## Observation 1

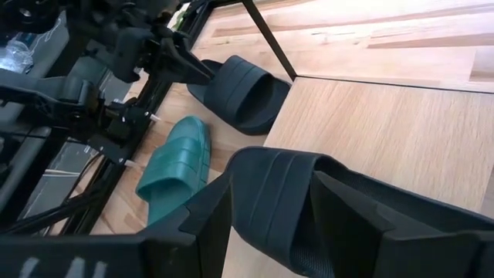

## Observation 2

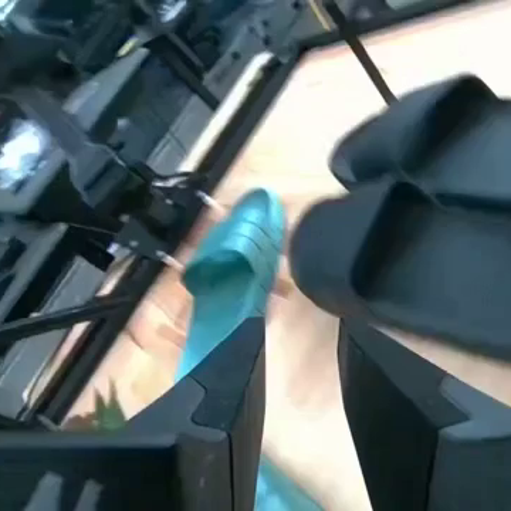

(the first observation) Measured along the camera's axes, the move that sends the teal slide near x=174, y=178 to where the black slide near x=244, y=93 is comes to 10 cm right, 12 cm up and 1 cm forward.
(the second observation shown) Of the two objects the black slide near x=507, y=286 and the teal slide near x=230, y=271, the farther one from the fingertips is the teal slide.
